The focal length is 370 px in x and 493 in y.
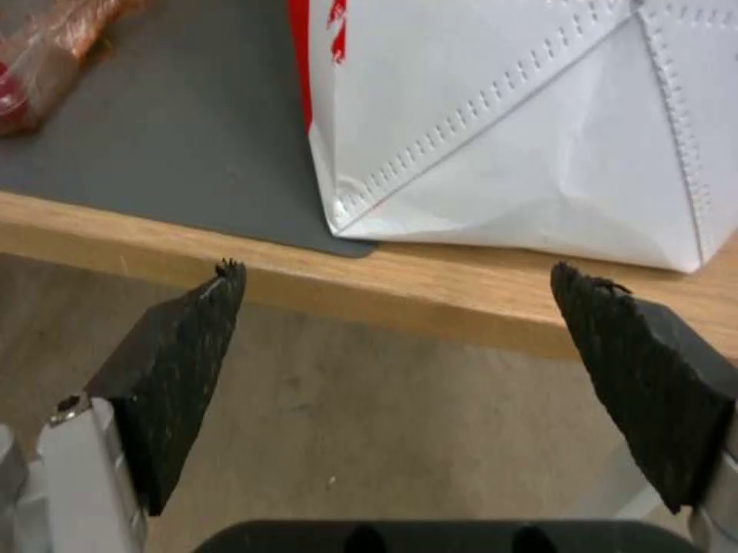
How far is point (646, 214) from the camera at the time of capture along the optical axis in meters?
0.17

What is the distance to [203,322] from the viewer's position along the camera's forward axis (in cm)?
9.5

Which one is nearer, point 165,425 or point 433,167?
point 165,425

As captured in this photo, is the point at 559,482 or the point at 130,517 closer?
the point at 130,517

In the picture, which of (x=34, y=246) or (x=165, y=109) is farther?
(x=165, y=109)

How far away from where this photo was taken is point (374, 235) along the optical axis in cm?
18.5

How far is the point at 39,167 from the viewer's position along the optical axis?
20.6 centimetres

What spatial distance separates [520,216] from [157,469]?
0.507ft

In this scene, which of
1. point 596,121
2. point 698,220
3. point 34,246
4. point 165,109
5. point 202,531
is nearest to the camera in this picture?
point 596,121

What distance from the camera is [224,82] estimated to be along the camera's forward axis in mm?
263

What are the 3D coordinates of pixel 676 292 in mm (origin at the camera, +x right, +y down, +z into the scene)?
(156, 6, 189)

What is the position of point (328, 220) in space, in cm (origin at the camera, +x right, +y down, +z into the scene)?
(-2.1, -2.1, 18.9)

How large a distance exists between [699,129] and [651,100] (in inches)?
0.94

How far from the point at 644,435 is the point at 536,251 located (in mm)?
122

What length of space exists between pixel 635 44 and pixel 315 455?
0.90m

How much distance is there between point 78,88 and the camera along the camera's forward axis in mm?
244

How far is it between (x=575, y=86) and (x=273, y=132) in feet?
0.56

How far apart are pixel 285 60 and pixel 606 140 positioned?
226 mm

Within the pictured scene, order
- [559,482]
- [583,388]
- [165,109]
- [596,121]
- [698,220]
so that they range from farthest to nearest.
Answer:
[583,388] → [559,482] → [165,109] → [698,220] → [596,121]

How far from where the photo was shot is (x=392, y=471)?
0.91m

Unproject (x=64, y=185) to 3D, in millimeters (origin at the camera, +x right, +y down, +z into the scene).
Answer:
(-166, -37, 201)

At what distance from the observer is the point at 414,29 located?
13.7 centimetres

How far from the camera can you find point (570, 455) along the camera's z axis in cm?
100.0
